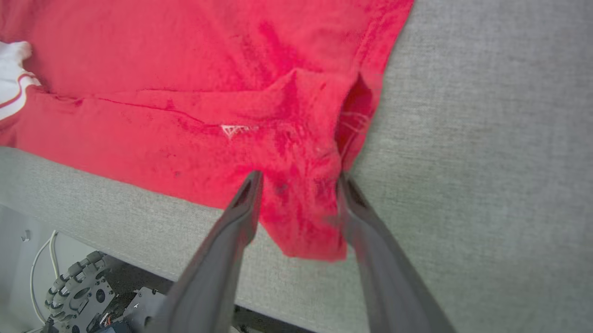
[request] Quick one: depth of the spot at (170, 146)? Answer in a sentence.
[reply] The spot at (170, 146) sits 146 mm from the camera.
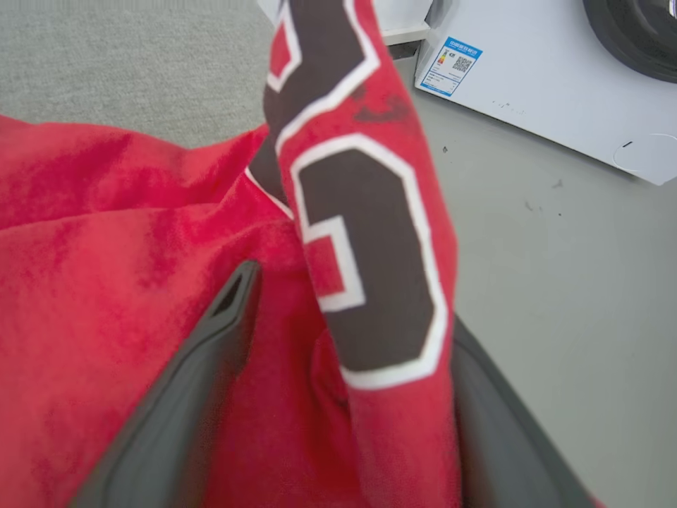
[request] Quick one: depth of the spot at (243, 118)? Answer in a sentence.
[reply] The spot at (243, 118) sits 164 mm from the camera.
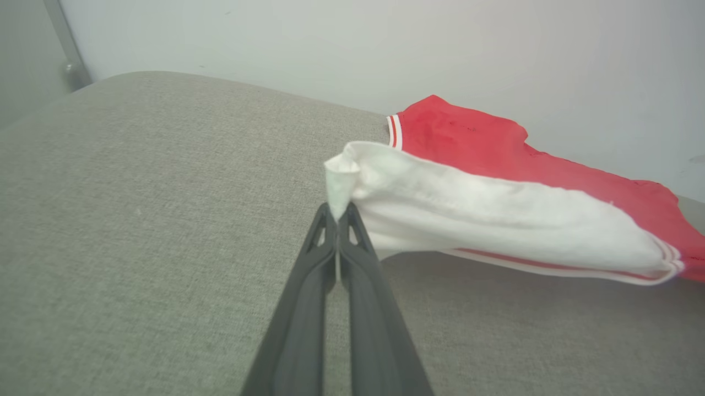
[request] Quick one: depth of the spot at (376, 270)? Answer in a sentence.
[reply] The spot at (376, 270) sits 72 mm from the camera.
